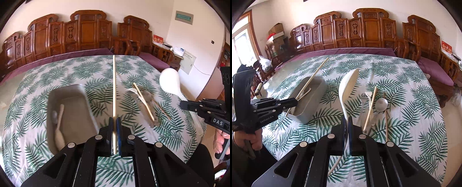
Q1. Find the distance between the pale wooden spoon seen at <59, 138> and the camera. (Unit: cm)
A1. Somewhere near 16.9 cm.

Q2. What depth would a depth sensor at the camera report for the spot at <109, 146>? (Unit: cm)
A2. Estimated at 7.3 cm.

Q3. How far from the camera would you say the small metal spoon seen at <55, 117> is? (Unit: cm)
A3. Depth: 21.2 cm.

Q4. Compute the depth of the spot at <84, 85> in camera coordinates. (Unit: cm)
A4. Estimated at 35.3 cm.

